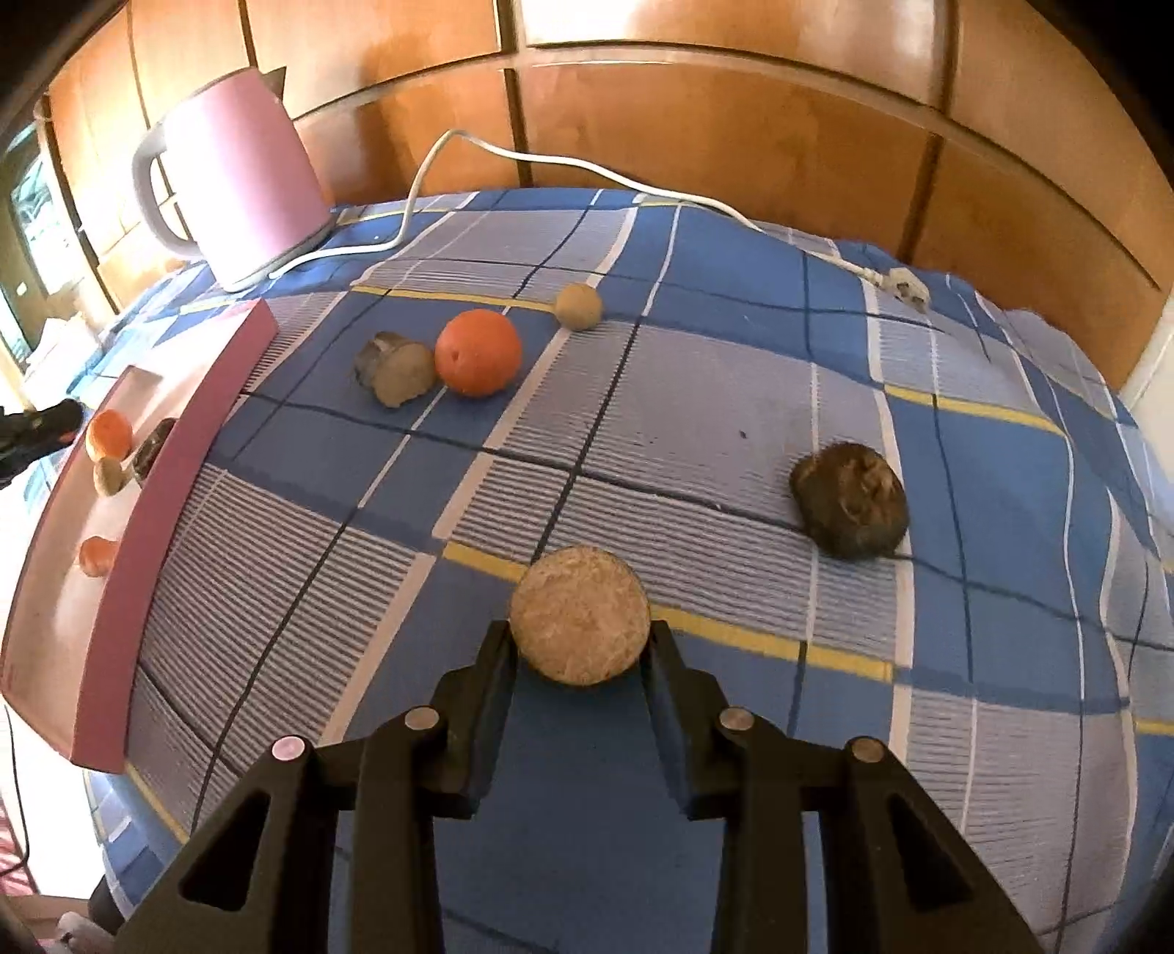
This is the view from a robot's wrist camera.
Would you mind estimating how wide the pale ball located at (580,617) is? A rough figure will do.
Around 38 millimetres
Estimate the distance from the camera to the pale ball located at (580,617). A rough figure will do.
Around 116 millimetres
